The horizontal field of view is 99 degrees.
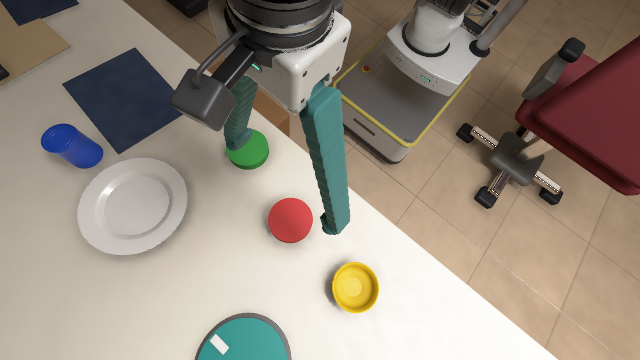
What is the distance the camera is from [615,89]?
0.828m

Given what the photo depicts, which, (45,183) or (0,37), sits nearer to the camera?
(45,183)

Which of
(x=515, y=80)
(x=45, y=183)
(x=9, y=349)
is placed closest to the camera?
(x=9, y=349)

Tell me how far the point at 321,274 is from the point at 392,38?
3.238ft

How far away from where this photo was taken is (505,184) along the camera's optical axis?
4.948ft

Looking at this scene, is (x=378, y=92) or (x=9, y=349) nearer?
(x=9, y=349)

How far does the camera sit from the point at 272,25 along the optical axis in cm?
14.8

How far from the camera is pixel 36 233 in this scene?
57.5 cm

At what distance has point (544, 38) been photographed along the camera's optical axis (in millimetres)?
2099

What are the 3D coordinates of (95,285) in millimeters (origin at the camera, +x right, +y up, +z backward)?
(-451, -212, -553)

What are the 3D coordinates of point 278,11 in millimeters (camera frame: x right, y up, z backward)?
(-21, 85, -139)

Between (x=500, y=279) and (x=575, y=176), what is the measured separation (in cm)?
87.4

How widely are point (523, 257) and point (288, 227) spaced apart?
58.02 inches

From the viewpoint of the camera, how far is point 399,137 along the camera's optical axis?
131.8cm

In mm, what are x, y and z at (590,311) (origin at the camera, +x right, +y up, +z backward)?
(1382, -672, -1407)

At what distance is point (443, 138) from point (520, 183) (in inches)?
18.67

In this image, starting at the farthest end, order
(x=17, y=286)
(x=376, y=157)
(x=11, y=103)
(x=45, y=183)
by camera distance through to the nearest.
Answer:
(x=376, y=157)
(x=11, y=103)
(x=45, y=183)
(x=17, y=286)

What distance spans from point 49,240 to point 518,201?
6.503ft

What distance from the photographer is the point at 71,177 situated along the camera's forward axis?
62.2 cm

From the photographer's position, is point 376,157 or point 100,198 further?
point 376,157

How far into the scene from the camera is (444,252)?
1.433 metres

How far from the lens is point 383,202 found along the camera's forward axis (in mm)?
1494

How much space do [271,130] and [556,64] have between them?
113.9 centimetres
